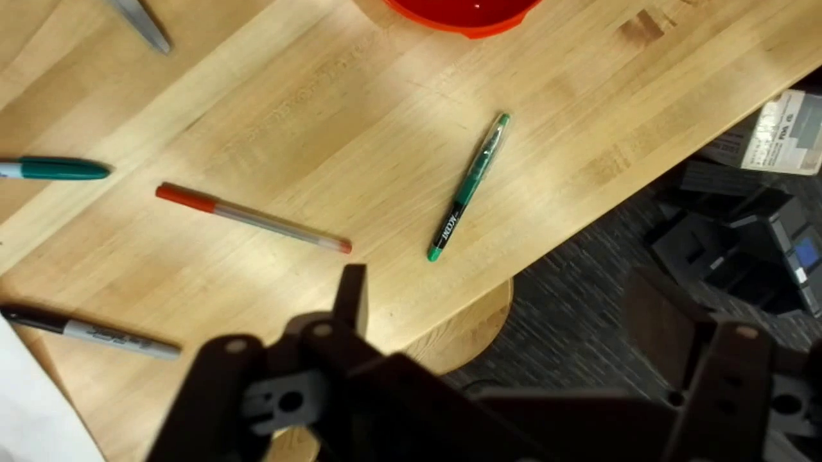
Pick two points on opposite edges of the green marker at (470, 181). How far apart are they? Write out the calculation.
True size ~ 13.3 cm
Opposite edges: (428, 259), (508, 115)
Size in pixels = sqrt((508 - 428)**2 + (259 - 115)**2) = 165 px
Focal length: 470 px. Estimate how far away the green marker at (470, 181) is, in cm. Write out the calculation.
Distance = focal length * true size / size in pixels = 470 * 13.3 / 165 = 37.9 cm
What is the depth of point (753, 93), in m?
0.392
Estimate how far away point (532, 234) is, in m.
0.410
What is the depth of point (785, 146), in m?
1.166
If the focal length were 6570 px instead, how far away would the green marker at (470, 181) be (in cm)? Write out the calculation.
Distance = focal length * true size / size in pixels = 6570 * 13.3 / 165 = 529.6 cm
